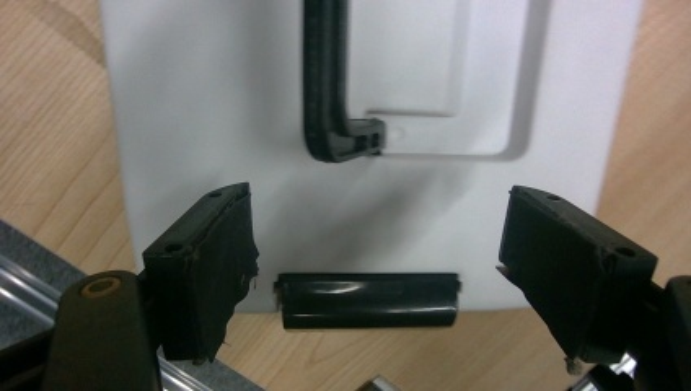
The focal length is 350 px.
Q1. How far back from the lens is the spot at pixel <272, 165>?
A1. Depth: 4.9 in.

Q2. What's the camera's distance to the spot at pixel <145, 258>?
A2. 2.5 in from the camera.

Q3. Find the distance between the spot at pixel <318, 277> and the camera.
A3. Looks like 5.3 in.

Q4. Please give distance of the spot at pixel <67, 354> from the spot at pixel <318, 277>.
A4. They're about 3.5 in apart.

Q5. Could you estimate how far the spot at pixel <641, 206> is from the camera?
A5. I'd say 6.5 in.

